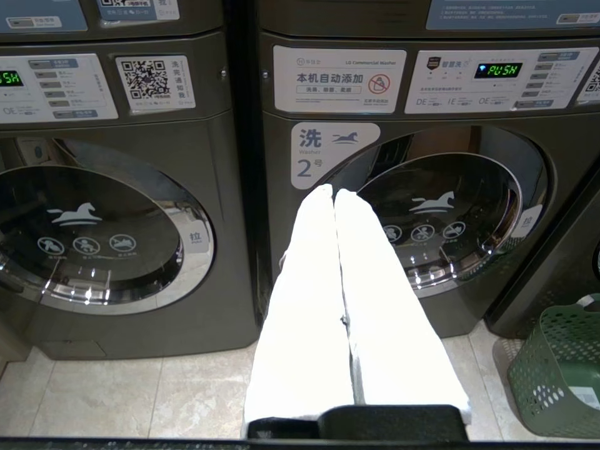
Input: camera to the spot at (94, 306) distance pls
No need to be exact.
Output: Around 1.02 m.
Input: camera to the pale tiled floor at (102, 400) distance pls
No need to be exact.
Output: Around 1.22 m.
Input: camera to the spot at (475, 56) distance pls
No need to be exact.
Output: Around 0.61 m.
